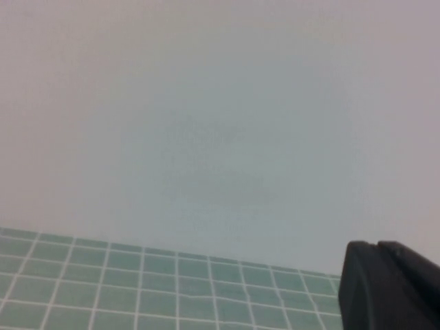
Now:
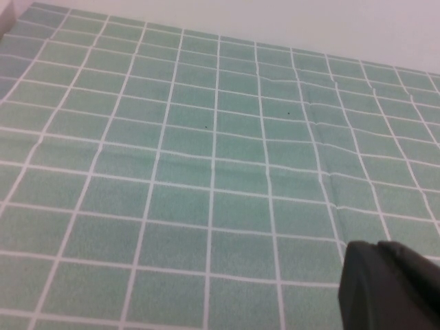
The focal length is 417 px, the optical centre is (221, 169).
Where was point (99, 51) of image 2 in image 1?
[24, 279]
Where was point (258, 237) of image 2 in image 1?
out of view
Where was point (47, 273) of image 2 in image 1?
out of view
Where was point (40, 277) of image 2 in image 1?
out of view
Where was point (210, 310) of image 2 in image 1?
out of view
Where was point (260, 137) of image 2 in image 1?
out of view
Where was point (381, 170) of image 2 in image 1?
out of view
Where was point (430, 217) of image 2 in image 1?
out of view
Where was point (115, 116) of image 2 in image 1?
out of view
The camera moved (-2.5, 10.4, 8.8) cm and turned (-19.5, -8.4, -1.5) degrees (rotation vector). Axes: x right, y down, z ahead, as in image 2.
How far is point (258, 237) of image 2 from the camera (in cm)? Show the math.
Same point in image 1: out of view, so can't triangulate
Depth ≈ 39.3 cm
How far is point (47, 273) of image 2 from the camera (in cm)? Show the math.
Same point in image 1: out of view, so can't triangulate
Depth ≈ 33.9 cm
